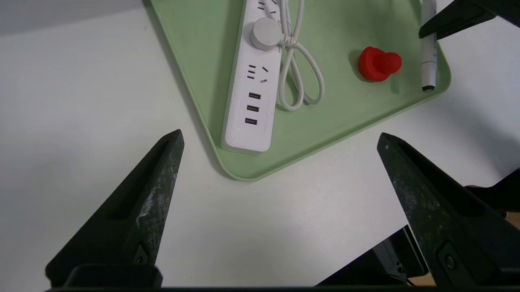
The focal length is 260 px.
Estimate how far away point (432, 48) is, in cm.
34.3
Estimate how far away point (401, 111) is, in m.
0.35
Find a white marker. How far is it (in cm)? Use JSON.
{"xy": [428, 48], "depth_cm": 34.4}
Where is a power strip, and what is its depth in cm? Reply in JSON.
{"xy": [253, 84], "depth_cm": 27.6}
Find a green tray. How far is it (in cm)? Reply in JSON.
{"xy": [347, 25], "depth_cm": 36.1}
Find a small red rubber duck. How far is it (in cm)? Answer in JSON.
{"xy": [380, 63], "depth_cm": 33.4}
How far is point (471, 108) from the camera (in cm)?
41.2
